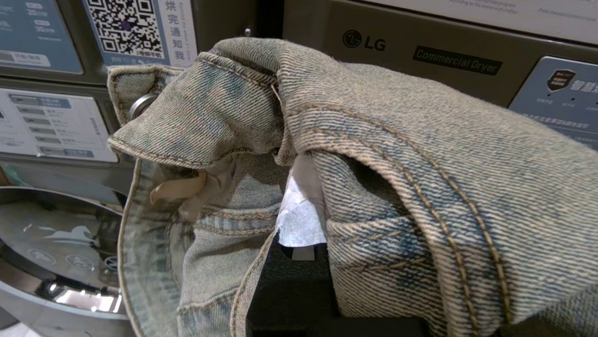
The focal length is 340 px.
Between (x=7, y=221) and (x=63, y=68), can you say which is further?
(x=7, y=221)

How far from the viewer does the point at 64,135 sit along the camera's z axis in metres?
0.433

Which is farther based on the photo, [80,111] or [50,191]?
[50,191]

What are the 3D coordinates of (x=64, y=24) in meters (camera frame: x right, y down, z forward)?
(-0.220, -0.134, 0.326)

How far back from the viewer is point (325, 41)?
306mm

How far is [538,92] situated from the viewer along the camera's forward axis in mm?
305

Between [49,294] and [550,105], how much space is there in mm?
1002

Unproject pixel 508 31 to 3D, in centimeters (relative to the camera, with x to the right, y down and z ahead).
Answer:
(17.0, -11.1, 27.1)

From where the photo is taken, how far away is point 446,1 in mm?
263

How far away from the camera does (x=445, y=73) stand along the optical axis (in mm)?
306

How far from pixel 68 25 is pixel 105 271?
56.4cm

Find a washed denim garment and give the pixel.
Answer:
(395, 149)

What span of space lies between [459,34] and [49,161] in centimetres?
51.3

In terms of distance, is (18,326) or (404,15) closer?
(404,15)

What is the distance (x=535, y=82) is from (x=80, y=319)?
110.4cm

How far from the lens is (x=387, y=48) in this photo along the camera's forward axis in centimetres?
29.8

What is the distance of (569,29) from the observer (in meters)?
0.263

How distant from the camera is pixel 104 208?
0.567m
